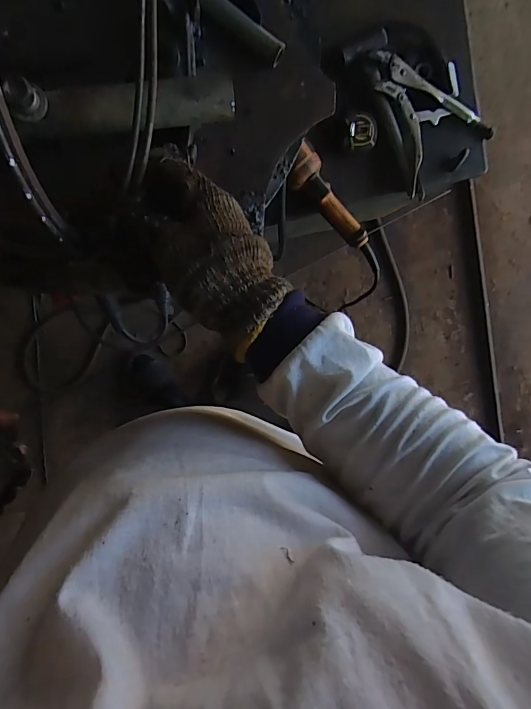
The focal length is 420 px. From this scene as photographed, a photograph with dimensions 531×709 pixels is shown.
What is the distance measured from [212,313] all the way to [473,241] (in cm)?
115.5

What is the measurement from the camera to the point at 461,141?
2.229ft

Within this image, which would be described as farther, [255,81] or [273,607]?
[255,81]

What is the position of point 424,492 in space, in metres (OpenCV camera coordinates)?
(0.102, 0.089, 0.273)

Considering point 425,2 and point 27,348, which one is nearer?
point 425,2

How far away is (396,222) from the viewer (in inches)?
47.94

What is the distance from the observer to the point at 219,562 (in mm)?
218

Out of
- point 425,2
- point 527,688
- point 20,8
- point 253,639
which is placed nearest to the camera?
point 527,688

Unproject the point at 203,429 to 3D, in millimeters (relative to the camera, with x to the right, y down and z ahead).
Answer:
(-44, 54, 305)

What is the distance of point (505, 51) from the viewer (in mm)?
1203

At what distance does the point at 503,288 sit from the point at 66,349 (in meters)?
1.30

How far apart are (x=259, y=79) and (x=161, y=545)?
0.36 metres

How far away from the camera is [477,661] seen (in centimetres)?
15.2

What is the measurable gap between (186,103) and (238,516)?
0.974 ft

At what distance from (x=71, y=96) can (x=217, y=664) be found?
0.37 metres

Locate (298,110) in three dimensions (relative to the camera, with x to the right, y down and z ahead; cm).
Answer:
(2.9, -21.3, 37.1)

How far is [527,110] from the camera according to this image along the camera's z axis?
4.053ft

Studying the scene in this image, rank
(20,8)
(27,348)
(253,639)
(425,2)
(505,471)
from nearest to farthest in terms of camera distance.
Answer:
1. (253,639)
2. (505,471)
3. (20,8)
4. (425,2)
5. (27,348)

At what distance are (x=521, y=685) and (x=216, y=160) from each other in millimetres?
381

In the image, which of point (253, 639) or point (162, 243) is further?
point (162, 243)

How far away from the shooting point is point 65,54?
0.34 m

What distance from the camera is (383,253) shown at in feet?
4.00

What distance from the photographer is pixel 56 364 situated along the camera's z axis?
46.78 inches
